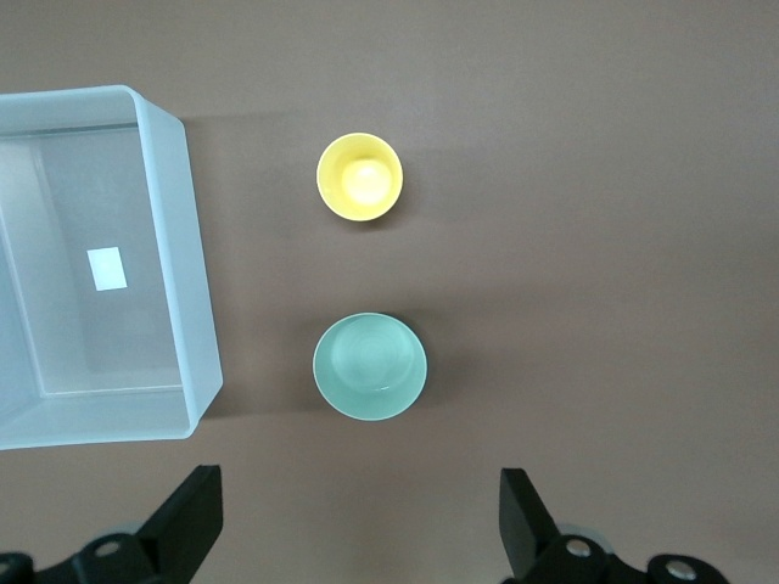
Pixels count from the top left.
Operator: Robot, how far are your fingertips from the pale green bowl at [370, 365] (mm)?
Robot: 379 millimetres, roughly.
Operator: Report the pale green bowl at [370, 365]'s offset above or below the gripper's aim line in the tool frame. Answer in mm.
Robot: Move 49 millimetres down.
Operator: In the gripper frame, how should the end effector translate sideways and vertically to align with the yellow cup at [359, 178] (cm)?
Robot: The gripper should go 2.5 centimetres to the left and 15.7 centimetres up.
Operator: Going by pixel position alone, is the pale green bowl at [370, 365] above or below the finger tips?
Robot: In the photo, the pale green bowl at [370, 365] is above the finger tips.
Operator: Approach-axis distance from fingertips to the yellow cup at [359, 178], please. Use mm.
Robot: The yellow cup at [359, 178] is 344 millimetres ahead.
